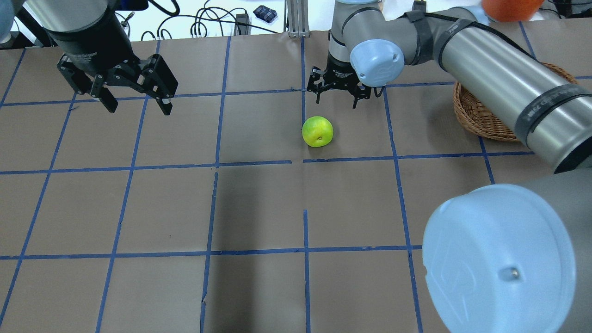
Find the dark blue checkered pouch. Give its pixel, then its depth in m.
(266, 15), 1.210 m
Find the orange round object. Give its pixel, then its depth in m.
(504, 10), 1.097 m
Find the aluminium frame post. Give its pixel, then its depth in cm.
(297, 10), 97.3 cm
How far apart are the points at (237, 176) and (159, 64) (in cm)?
46.9
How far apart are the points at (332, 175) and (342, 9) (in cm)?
42.7
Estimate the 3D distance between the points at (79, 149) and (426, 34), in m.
0.954
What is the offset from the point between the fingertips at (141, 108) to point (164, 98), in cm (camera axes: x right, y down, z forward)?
5.2, -0.9, -3.7
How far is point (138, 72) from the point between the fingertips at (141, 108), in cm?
9.8
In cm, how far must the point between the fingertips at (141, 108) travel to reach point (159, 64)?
11.6
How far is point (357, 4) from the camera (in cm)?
53.2
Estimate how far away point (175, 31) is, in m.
1.220
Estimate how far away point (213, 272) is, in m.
0.774
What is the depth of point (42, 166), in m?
0.925
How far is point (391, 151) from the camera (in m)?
0.882
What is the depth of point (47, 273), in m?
0.799
